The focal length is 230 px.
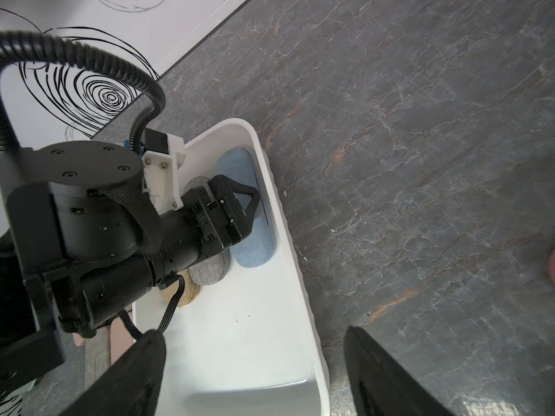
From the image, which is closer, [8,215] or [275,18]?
[8,215]

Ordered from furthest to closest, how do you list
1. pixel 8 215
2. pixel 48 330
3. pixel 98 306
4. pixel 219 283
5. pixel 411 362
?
1. pixel 219 283
2. pixel 411 362
3. pixel 98 306
4. pixel 48 330
5. pixel 8 215

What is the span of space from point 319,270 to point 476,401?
166 mm

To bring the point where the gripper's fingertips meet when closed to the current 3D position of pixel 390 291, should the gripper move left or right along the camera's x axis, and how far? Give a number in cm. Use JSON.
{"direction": "right", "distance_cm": 12.9}

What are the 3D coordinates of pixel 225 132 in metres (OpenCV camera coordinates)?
(-0.074, -0.099, 0.322)

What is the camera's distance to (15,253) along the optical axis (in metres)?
0.147

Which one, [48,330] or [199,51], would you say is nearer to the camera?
[48,330]

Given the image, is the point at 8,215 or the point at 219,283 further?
the point at 219,283

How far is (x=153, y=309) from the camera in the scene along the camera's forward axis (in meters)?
0.327

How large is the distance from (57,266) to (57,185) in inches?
2.06

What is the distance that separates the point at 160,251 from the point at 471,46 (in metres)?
0.386

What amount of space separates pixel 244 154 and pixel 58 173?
0.768ft

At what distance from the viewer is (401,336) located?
0.252 m

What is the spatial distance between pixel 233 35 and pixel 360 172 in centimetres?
36.6

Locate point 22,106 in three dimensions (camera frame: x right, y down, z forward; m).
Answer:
(-0.661, -0.245, 0.535)

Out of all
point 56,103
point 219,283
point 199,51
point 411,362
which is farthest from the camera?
point 56,103

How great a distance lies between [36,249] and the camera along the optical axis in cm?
11.7

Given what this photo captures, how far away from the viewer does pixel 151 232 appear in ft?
0.495

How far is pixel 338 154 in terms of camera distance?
319 mm

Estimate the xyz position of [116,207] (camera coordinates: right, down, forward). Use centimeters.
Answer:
(-9.7, 0.0, 13.0)

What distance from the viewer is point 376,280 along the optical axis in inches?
10.68

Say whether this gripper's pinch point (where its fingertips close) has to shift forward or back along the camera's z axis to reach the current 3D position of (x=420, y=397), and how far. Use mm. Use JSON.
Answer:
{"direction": "back", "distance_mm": 30}

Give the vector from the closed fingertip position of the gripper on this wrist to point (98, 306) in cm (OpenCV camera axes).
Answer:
(-11.5, 1.4, 5.5)

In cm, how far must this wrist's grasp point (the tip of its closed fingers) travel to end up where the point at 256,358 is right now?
24.5

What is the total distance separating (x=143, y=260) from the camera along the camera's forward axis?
0.178 meters

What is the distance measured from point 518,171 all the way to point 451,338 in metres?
0.161

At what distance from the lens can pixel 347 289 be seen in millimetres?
280
